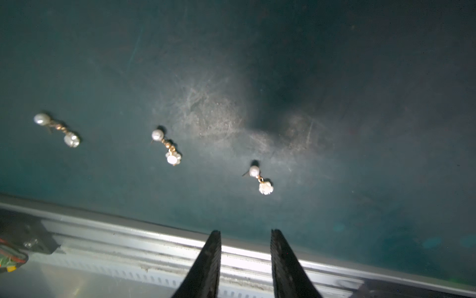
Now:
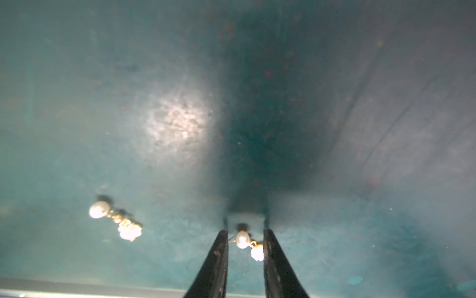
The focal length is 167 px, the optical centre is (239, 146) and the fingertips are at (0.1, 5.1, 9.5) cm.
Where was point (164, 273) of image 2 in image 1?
[188, 205]
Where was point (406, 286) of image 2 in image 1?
[381, 238]
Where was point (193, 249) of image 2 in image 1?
[214, 183]
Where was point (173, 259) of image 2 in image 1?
[198, 191]
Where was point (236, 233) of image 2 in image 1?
[249, 167]
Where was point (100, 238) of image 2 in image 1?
[148, 164]
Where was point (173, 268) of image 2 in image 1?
[196, 200]
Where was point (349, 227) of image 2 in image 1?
[334, 171]
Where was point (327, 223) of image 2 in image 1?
[318, 166]
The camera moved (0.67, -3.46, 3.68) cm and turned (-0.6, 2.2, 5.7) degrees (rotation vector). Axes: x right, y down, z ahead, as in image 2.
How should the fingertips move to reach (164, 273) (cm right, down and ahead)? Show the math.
In image 1: (188, 205)
Lens distortion: small
Without the rotation = (188, 205) rotated by (0.6, -2.2, -5.7) degrees = (187, 209)
Parallax in y = 209 − 273 = -64 px
Pixels from centre = 209 − 146 = 63 px
Depth = (focal length × move down − pixels from centre × move ahead) ÷ parallax = (167 × (-3.46) − 63 × 3.68) ÷ (-64) = (-577.82 − 231.84) ÷ (-64) = -809.66 ÷ (-64) = 12.7 cm
Right of the camera ≈ -5.7 cm
Down from the camera ≈ 9.0 cm
Offset = (right, down, depth) − fingertips = (-5.7, 9.0, 12.7) − (0.1, 5.1, 9.5) = (-5.8, 3.9, 3.2) cm
Between the fingers? no
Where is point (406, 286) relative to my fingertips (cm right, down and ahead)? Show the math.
In image 1: (381, 238)
Lens distortion: small
Without the rotation = (381, 238) rotated by (0.6, -2.2, -5.7) degrees = (378, 219)
Parallax in y = 219 − 286 = -67 px
Pixels from centre = 219 − 146 = 73 px
Depth = (focal length × move down − pixels from centre × move ahead) ÷ parallax = (167 × (-3.46) − 73 × 3.68) ÷ (-67) = (-577.82 − 268.64) ÷ (-67) = -846.46 ÷ (-67) = 12.6 cm
Right of the camera ≈ 12.7 cm
Down from the camera ≈ 9.9 cm
Offset = (right, down, depth) − fingertips = (12.7, 9.9, 12.6) − (0.1, 5.1, 9.5) = (12.6, 4.8, 3.1) cm
Between the fingers? no
